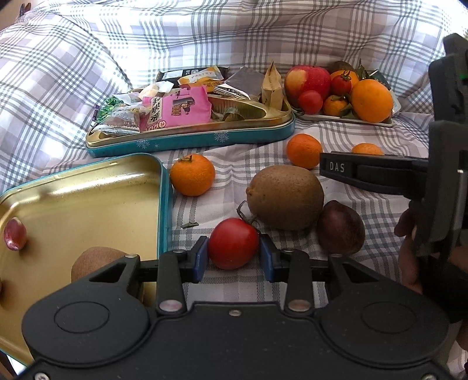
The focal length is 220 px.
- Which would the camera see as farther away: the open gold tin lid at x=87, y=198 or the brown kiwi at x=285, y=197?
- The open gold tin lid lies farther out.
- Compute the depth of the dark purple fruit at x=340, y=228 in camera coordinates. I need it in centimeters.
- It's roughly 13.9 centimeters from the lens.
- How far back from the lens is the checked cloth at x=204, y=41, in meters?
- It's about 0.345 meters away.
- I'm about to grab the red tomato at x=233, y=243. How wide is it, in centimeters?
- It's about 3.2 centimeters across.
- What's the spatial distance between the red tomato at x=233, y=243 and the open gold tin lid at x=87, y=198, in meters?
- Roughly 0.182 meters in a straight line.
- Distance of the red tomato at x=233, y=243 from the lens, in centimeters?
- Depth: 13.1 centimeters.
